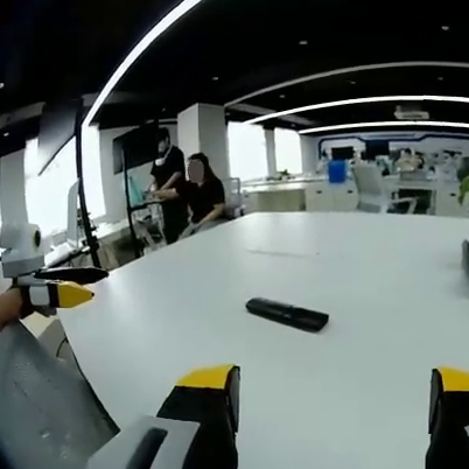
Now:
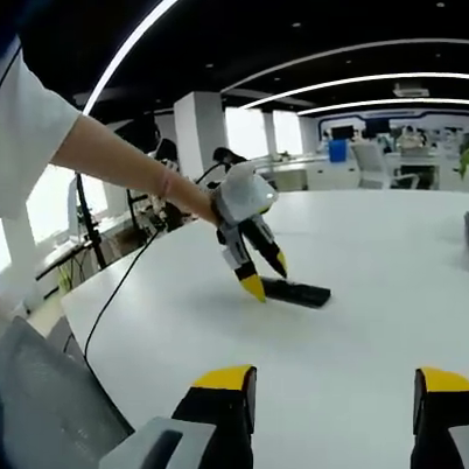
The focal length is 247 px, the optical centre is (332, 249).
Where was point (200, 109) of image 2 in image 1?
[203, 121]
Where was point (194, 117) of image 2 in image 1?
[197, 129]
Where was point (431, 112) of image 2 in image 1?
[430, 135]
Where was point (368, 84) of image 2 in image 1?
[369, 105]
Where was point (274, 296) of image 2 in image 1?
[270, 318]
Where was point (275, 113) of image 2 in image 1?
[277, 131]
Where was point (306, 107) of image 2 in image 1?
[307, 126]
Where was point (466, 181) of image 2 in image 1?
[463, 207]
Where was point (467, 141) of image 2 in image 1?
[465, 166]
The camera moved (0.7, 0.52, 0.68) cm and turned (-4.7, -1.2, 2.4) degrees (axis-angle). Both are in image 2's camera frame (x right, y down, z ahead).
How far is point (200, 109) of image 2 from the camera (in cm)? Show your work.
In image 1: (203, 121)
Lens distortion: too large to triangulate
Estimated depth ≈ 297.9 cm
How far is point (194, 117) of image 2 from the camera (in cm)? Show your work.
In image 1: (197, 129)
Lens distortion: too large to triangulate
Estimated depth ≈ 295.0 cm
